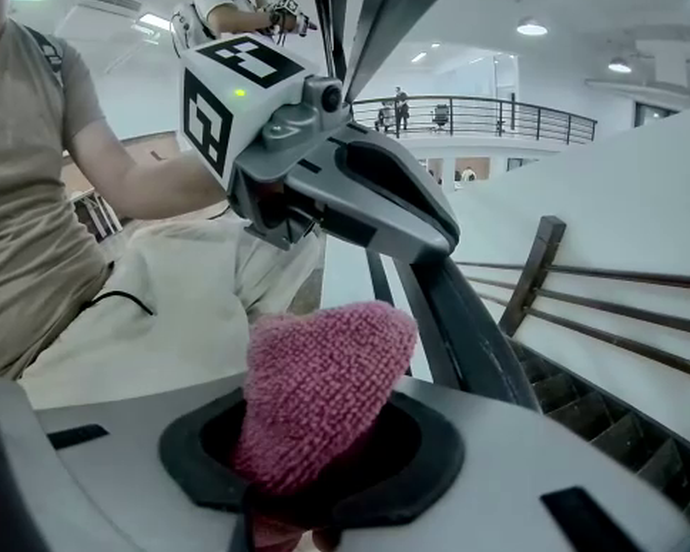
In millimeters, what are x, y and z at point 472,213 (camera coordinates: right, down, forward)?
(1640, -766, 2538)

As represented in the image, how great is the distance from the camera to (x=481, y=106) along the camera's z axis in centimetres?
399.9

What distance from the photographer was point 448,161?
4591mm

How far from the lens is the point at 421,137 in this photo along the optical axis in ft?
13.66

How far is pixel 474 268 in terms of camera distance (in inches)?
103.42

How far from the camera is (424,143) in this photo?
4.13m

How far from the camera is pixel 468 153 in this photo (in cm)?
427.7

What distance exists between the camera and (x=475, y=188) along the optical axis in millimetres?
2381

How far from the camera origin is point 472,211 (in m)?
2.54

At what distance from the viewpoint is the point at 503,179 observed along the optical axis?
1.82 m

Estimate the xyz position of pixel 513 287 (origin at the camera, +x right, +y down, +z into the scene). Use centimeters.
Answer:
(163.1, 12.9, 186.3)

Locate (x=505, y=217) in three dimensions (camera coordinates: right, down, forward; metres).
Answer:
(1.623, -0.552, 1.915)
